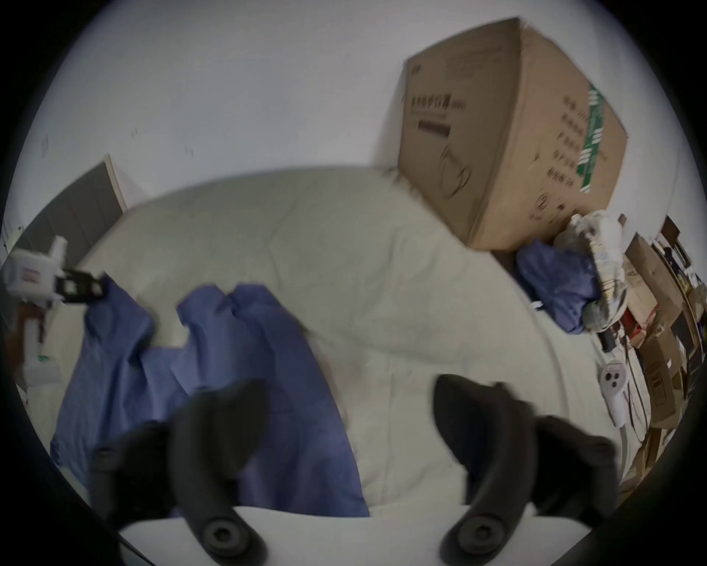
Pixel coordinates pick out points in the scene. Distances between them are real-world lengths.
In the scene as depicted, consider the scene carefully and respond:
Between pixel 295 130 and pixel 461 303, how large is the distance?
2.719 feet

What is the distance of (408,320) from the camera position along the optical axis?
9.99 inches

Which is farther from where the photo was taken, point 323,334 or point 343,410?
point 323,334

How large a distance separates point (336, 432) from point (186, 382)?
17.1cm

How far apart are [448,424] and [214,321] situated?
10.01 inches

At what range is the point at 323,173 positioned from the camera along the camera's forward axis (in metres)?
0.63

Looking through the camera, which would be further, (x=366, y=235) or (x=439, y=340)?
(x=366, y=235)

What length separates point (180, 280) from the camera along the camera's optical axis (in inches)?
10.91

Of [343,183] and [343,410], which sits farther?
[343,183]

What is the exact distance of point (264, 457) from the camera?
136 mm

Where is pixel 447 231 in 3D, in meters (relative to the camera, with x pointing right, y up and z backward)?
(0.203, 0.112, -0.415)

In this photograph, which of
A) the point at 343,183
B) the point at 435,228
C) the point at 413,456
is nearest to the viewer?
the point at 413,456

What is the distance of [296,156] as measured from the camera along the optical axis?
0.74 metres

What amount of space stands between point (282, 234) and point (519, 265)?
0.47 metres

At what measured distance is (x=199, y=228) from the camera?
385 mm

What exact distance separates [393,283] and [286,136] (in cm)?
76.3

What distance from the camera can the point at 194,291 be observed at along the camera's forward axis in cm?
23.9

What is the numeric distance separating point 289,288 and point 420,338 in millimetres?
183

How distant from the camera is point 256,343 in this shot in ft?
0.68

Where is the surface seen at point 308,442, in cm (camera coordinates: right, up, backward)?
(-4.1, -14.3, -15.1)

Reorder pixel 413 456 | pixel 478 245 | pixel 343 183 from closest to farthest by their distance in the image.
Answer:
pixel 413 456
pixel 478 245
pixel 343 183

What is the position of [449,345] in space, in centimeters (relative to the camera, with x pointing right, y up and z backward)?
(11.6, -7.5, -23.0)

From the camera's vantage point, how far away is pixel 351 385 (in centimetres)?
19.6
